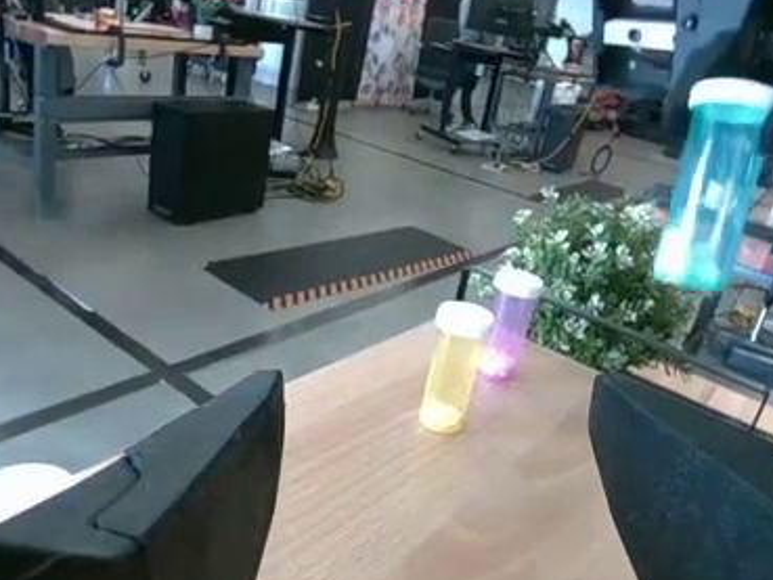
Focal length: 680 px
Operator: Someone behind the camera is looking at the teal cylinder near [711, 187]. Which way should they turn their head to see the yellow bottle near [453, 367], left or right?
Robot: Left.
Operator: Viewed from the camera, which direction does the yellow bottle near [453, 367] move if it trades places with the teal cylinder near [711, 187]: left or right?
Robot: Right.
